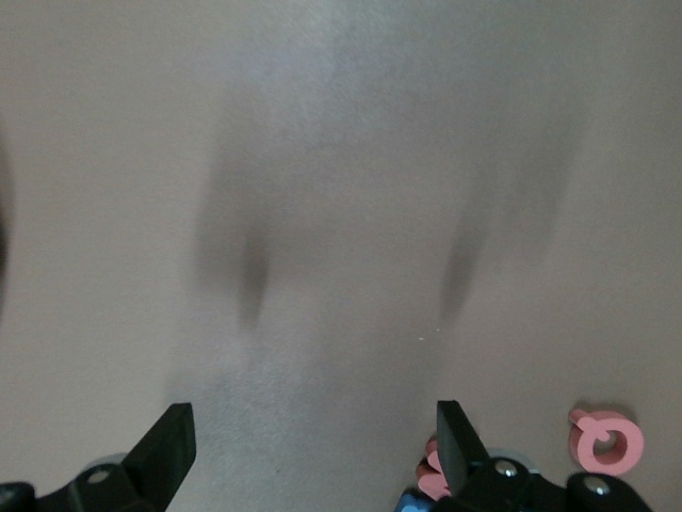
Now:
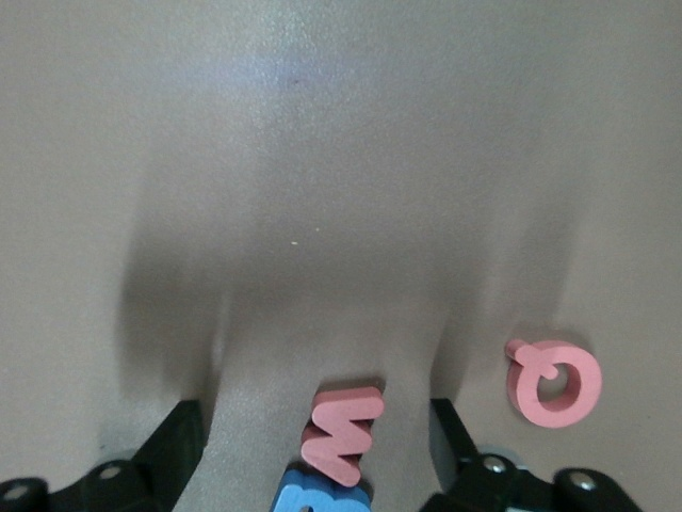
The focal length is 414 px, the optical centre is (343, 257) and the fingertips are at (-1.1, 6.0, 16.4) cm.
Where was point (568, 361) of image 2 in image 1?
[618, 429]
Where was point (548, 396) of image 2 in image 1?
[601, 452]
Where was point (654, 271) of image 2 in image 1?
out of view
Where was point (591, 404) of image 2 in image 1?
[635, 461]
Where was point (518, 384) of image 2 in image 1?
[578, 443]
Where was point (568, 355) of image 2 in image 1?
[618, 425]
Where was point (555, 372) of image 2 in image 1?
[607, 436]
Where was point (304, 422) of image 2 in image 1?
[418, 461]
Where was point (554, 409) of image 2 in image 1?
[606, 462]
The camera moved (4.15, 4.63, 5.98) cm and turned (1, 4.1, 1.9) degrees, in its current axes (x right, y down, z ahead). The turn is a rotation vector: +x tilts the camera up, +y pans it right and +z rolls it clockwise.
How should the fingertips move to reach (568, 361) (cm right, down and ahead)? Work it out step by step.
Same point in image 1: (618, 429)
Lens distortion: small
With the camera's turn undone = (618, 429) rotated by (-1, -4.1, -1.9) degrees = (584, 421)
Disparity in y = 421 - 361 = 60 px
Pixels from centre = 421 - 257 = 164 px
Depth = (focal length * move down - pixels from centre * move ahead) / disparity = (414 * 4.63 - 164 * 5.98) / 60 = (1916.82 - 980.72) / 60 = 936.1 / 60 = 15.6 cm
Right of the camera = (x - centre x) * depth / focal length = (568 - 343) * 15.6 / 414 = 8.5 cm
Down from the camera = (y - centre y) * depth / focal length = (361 - 257) * 15.6 / 414 = 3.9 cm
Offset = (right, down, depth) - fingertips = (8.5, 3.9, 15.6) - (-1.1, 6.0, 16.4) = (9.6, -2.1, -0.8) cm
Would the fingertips close on that exact spot? no
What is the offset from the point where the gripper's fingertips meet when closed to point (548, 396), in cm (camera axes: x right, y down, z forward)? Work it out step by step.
Same point in image 1: (601, 452)
Lens distortion: small
With the camera's turn undone = (601, 452) rotated by (-1, -4.1, -1.9) degrees = (570, 445)
Disparity in y = 445 - 396 = 49 px
Pixels from centre = 445 - 257 = 188 px
Depth = (focal length * move down - pixels from centre * move ahead) / disparity = (414 * 4.63 - 188 * 5.98) / 49 = (1916.82 - 1124.24) / 49 = 792.58 / 49 = 16.2 cm
Right of the camera = (x - centre x) * depth / focal length = (548 - 343) * 16.2 / 414 = 8.0 cm
Down from the camera = (y - centre y) * depth / focal length = (396 - 257) * 16.2 / 414 = 5.4 cm
Offset = (right, down, depth) - fingertips = (8.0, 5.4, 16.2) - (-1.1, 6.0, 16.4) = (9.1, -0.6, -0.2) cm
Would the fingertips close on that exact spot? no
